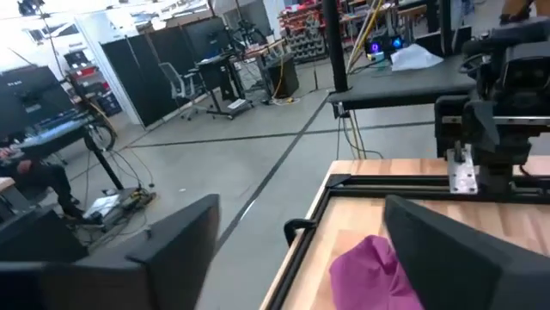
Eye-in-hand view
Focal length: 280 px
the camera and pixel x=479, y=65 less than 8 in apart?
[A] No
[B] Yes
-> A
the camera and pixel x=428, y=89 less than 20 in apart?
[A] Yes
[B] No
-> B
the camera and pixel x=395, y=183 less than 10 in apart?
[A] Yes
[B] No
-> B
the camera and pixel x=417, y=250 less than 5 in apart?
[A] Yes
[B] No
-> A
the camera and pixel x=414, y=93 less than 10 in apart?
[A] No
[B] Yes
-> A
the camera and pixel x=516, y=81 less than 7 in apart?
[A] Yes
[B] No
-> B
